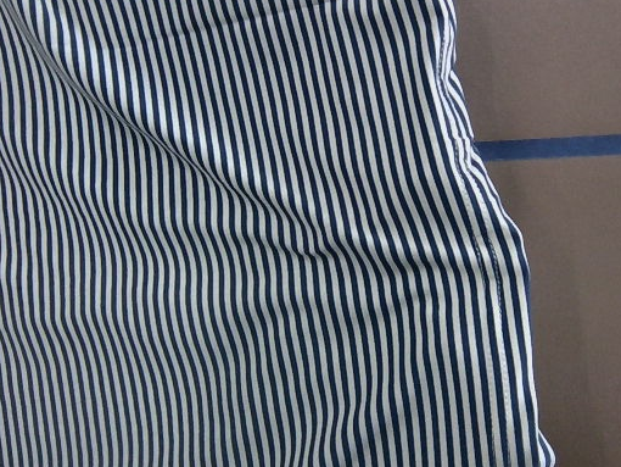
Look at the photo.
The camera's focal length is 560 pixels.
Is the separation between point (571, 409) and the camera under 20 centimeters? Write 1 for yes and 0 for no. 0
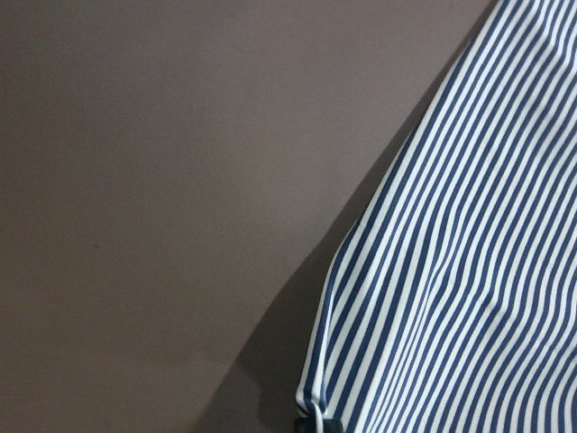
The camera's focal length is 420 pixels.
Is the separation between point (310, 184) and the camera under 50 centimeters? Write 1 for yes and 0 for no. 1
